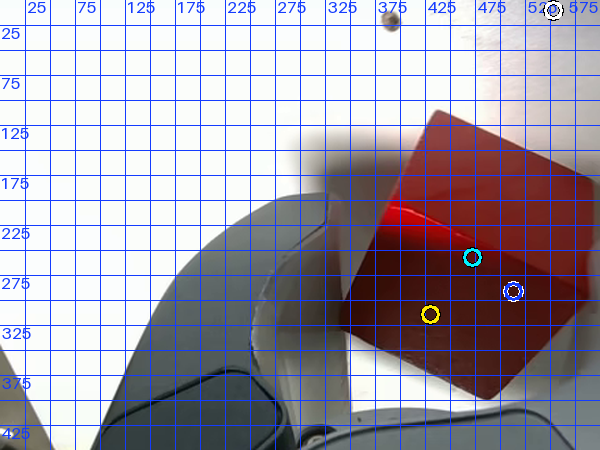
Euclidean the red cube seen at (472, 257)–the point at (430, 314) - 1.7 centimeters.
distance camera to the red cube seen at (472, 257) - 9.7 centimeters.
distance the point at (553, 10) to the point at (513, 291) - 5.8 centimeters.
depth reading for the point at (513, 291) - 9.7 centimeters.
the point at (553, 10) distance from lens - 10.7 centimeters.
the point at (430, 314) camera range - 10.7 centimeters.
